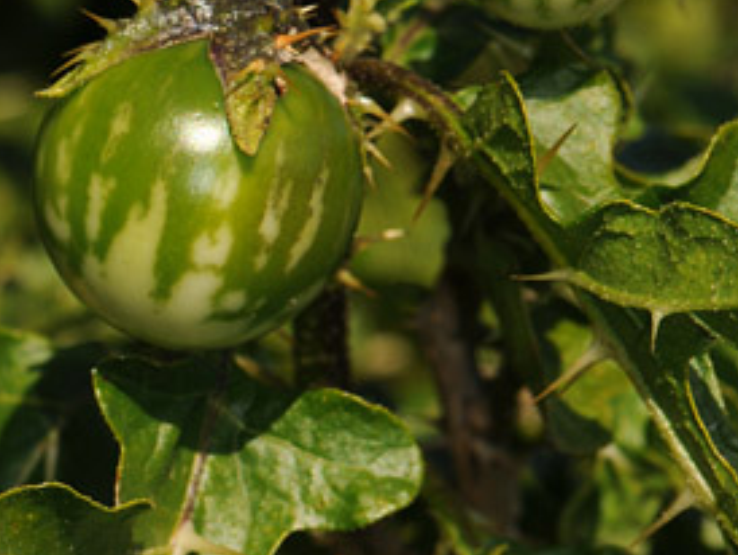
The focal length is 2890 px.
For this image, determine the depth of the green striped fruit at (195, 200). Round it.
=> 23 cm.
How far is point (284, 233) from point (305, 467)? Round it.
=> 3 cm.
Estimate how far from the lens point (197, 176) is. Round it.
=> 23 cm.
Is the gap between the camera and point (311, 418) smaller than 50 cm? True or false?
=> True.
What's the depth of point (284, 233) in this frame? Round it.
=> 23 cm.
